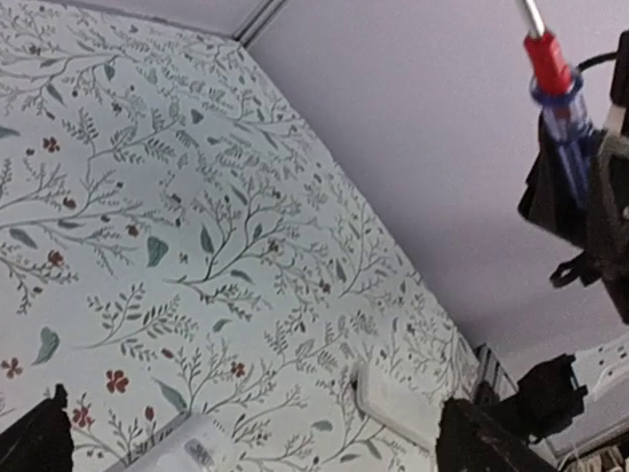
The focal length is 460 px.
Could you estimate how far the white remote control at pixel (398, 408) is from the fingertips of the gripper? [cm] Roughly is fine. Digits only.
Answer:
38
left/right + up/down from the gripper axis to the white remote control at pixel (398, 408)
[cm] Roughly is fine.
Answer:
14 to the right, then 27 down
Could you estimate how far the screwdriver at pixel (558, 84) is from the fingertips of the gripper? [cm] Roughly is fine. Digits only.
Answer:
15
